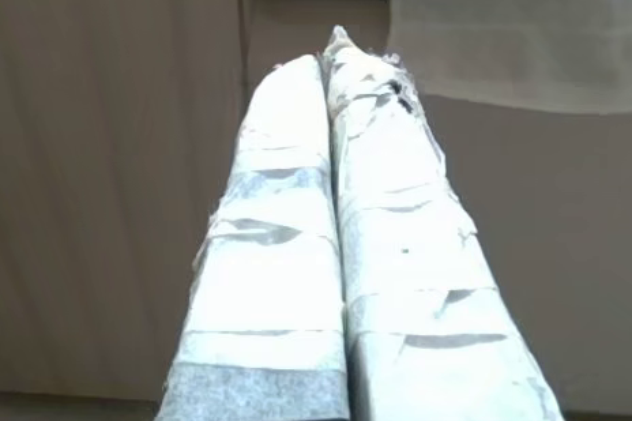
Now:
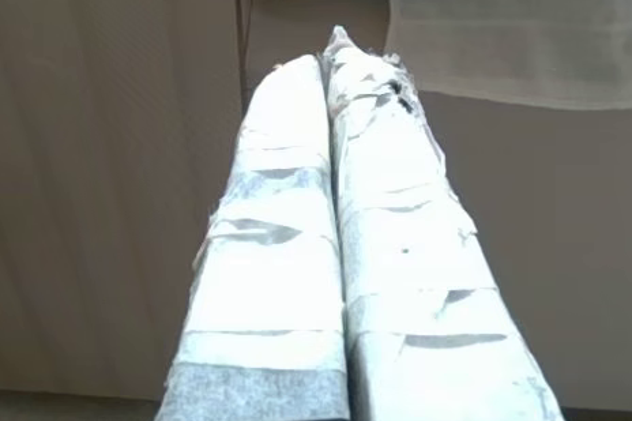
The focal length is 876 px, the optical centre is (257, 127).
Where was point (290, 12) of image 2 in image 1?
[291, 16]
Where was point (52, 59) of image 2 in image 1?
[54, 60]
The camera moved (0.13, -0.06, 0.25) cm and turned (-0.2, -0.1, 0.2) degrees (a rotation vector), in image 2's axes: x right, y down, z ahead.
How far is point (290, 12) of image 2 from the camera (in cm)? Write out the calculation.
Same point in image 1: (291, 16)
Lens distortion: small
Corrected for the turn = (291, 16) rotated by (0.2, 0.1, -0.2) degrees = (292, 13)
Parallax in x = 292 − 290 = 2 px, too small to triangulate
Depth ≈ 48.0 cm
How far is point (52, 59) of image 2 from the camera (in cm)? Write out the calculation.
Same point in image 1: (54, 60)
Lens distortion: small
Corrected for the turn = (54, 60) rotated by (0.2, 0.1, -0.2) degrees = (55, 58)
Parallax in x = 55 − 52 = 3 px, too small to triangulate
Depth ≈ 43.7 cm
